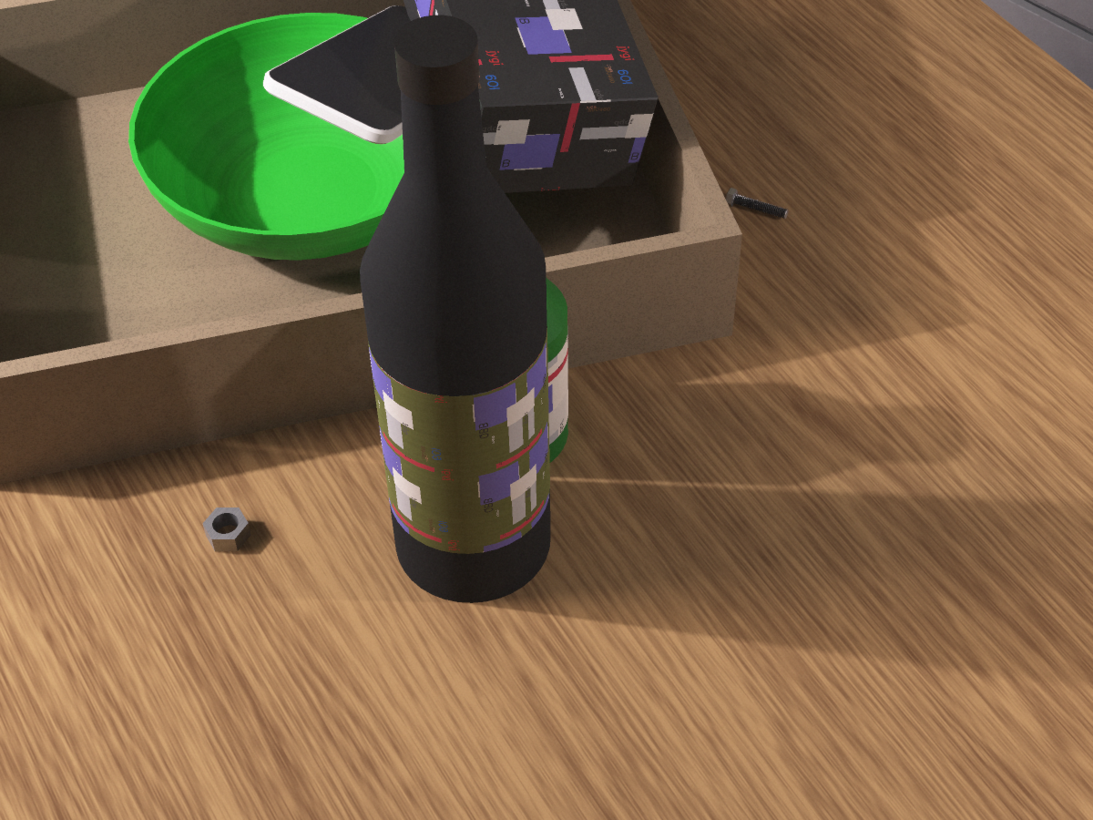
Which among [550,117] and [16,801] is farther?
[550,117]

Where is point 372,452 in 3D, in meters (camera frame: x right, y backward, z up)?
(-0.088, -0.896, -0.022)

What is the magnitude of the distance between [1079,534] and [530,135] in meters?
0.339

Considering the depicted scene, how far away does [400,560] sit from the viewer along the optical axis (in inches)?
33.38

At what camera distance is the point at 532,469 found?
0.783 metres

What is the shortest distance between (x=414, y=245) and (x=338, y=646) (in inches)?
8.98

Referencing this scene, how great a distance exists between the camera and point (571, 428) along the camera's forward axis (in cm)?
90.5

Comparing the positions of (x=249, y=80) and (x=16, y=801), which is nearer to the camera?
(x=16, y=801)

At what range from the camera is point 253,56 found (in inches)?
40.83

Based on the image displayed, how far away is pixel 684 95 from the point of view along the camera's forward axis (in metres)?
1.075

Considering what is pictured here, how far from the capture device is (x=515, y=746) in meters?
0.785

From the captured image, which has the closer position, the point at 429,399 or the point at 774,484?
the point at 429,399

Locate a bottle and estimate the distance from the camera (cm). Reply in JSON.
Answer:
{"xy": [457, 340], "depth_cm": 69.6}

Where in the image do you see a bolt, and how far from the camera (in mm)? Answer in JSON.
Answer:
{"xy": [754, 204], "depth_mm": 1002}

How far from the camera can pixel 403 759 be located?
0.782m

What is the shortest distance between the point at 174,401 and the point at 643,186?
30.7 cm

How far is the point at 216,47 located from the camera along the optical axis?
102.3 cm

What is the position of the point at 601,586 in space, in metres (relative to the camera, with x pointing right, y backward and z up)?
(0.026, -0.841, -0.084)

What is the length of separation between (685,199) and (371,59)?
0.612ft
